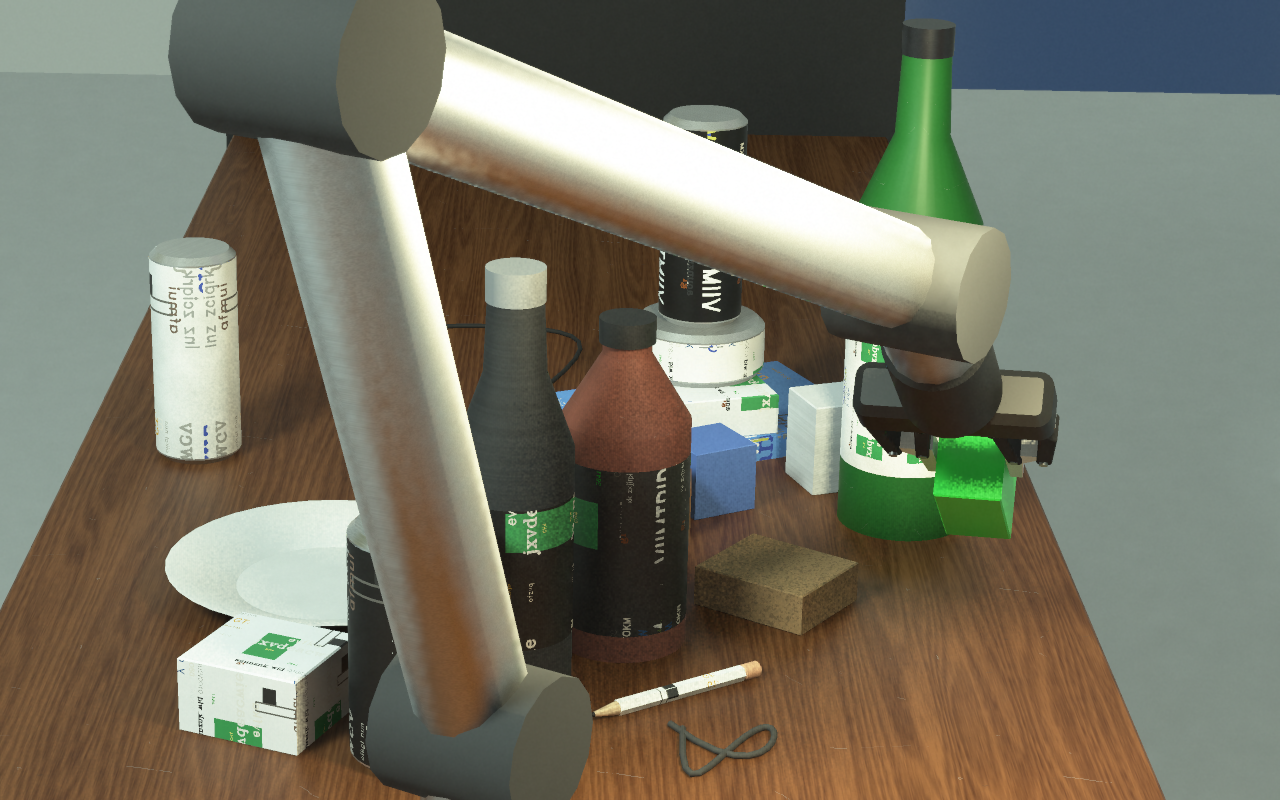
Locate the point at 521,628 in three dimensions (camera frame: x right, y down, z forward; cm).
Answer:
(-5.9, 11.3, 135.1)

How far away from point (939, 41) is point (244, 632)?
1.677ft

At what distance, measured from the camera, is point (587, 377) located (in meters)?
1.416

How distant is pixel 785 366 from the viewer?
1.849 metres

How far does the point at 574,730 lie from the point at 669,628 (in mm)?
440

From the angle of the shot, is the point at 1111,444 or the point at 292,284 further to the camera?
the point at 1111,444

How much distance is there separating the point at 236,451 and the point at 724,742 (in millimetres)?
480

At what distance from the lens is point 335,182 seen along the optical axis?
0.838 meters

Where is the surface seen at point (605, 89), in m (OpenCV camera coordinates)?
(-0.032, -0.285, 2.499)

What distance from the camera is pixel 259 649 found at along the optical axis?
1350 millimetres

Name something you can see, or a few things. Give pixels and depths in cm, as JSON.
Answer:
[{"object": "box", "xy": [776, 584], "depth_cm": 148.1}]

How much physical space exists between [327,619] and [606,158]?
0.600 m

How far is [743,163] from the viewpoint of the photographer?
1.009m

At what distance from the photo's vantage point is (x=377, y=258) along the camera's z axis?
33.77 inches

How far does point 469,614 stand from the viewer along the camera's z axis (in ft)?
3.110

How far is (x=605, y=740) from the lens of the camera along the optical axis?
53.29 inches

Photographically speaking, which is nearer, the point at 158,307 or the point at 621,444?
the point at 621,444

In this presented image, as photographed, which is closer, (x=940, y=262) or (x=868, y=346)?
(x=940, y=262)
